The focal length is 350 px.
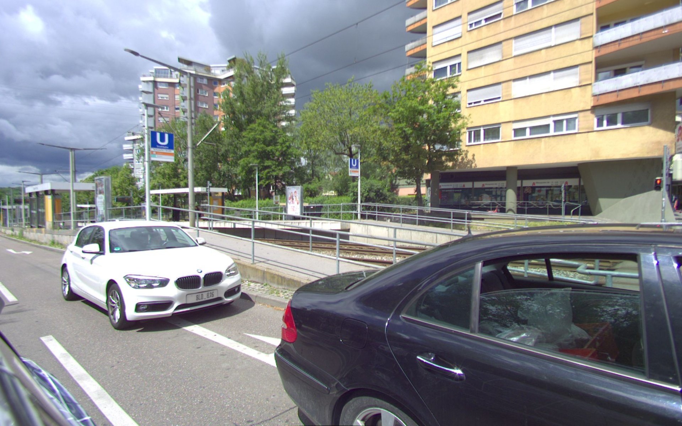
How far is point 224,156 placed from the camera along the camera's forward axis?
54485 mm

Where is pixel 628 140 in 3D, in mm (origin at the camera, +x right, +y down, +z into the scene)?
(16530, -3944, 19995)

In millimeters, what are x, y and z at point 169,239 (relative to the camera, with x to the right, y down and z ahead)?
(-3215, 512, 6840)

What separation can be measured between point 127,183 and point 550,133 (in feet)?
238

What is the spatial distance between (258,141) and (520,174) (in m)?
35.2

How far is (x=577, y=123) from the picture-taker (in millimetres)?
21766

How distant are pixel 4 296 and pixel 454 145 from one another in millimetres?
24516

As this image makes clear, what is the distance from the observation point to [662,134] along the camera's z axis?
18991mm

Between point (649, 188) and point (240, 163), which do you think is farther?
point (240, 163)

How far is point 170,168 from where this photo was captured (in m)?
55.5

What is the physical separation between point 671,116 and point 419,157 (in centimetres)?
1409

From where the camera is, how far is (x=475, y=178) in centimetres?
2953

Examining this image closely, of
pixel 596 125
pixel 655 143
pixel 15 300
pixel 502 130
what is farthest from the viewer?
pixel 502 130

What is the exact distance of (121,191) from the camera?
68.7 meters

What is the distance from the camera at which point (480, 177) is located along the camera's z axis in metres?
29.6

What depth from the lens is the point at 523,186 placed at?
1080 inches

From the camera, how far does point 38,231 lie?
79.2 ft

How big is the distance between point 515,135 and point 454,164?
457 centimetres

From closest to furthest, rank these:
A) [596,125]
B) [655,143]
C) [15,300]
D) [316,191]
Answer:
[15,300] < [655,143] < [596,125] < [316,191]

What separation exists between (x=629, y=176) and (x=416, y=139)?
12.8 m

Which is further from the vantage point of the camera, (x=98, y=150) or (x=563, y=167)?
(x=98, y=150)

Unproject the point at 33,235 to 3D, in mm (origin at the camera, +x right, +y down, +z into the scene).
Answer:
(-22228, 1717, 26043)

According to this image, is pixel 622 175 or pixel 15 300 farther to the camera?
pixel 622 175
